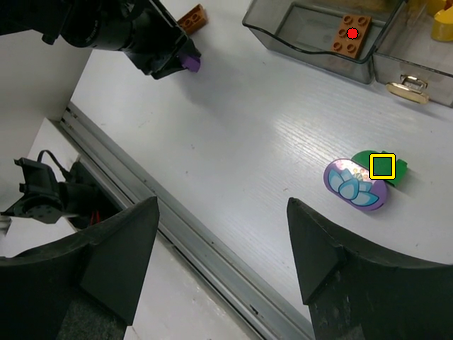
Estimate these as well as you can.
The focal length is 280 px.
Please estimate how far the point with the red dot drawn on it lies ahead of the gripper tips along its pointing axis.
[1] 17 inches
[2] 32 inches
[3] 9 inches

3

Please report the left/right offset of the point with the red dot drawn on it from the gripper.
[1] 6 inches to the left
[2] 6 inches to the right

2

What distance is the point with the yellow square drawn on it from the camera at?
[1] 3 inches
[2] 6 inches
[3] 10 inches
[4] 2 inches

3

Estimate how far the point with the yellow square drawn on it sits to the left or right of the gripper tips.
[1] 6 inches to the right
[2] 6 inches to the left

1

